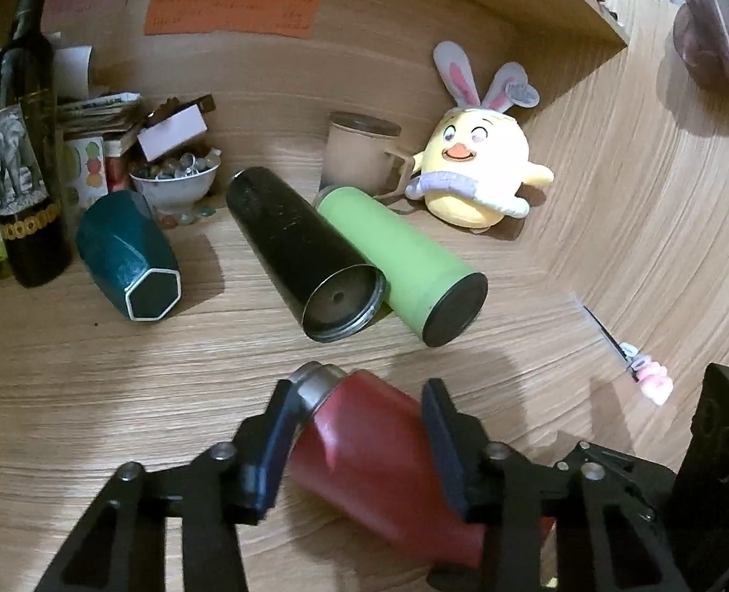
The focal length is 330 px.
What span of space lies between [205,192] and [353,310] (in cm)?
23.4

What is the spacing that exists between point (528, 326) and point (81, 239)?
402 millimetres

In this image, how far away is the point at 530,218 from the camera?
1.452 feet

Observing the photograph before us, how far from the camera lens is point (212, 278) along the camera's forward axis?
254mm

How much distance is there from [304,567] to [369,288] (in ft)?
0.579

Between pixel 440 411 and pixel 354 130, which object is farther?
pixel 354 130

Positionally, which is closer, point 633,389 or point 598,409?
point 598,409

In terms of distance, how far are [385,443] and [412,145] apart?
0.479 m

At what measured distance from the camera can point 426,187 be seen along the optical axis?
0.404 m

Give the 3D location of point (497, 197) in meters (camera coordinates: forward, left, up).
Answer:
(0.365, -0.161, 0.120)

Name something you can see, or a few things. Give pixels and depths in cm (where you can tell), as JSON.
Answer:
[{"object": "beige mug", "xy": [362, 151], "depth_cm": 36.4}, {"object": "teal faceted cup", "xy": [130, 259], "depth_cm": 17.0}, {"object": "wine bottle", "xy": [28, 173]}, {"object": "pen", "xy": [624, 356], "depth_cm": 29.3}, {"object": "black tumbler", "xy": [302, 259], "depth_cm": 21.2}, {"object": "yellow plush chick", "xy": [480, 168], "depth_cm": 37.5}]

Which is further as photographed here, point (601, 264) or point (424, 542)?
point (601, 264)

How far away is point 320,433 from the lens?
0.105m

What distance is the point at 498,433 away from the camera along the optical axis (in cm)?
19.3

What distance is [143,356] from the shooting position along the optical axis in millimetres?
177

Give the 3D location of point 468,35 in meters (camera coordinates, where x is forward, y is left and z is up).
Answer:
(0.373, -0.161, 0.403)

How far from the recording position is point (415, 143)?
0.479 metres

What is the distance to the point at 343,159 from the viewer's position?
14.79 inches
